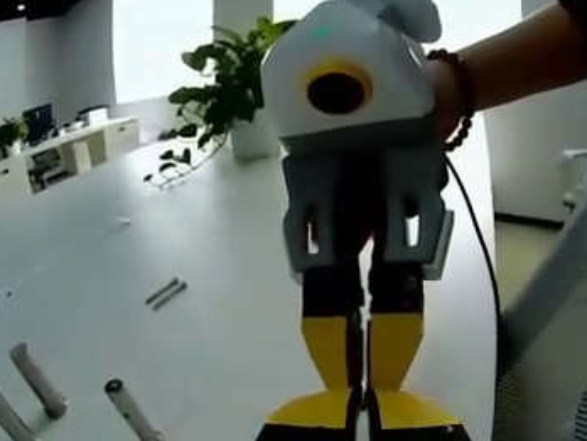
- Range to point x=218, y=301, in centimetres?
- Roughly 35.9 cm from the viewpoint.
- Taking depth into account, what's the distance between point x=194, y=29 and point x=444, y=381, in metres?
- Looks like 3.585 m.
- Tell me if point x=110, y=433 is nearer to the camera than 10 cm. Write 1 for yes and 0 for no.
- 0
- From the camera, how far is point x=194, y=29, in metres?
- Looks like 3.022 m.
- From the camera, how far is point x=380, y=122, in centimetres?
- I'd say 14.7 cm.
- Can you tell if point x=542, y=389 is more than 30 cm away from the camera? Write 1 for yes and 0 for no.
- 0
